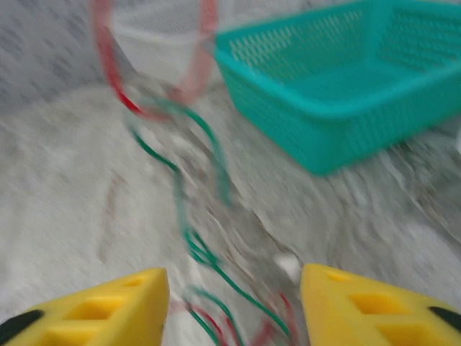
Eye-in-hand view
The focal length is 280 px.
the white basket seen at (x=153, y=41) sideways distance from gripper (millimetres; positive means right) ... -112
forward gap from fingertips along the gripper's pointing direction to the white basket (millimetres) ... 372
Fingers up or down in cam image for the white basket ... up
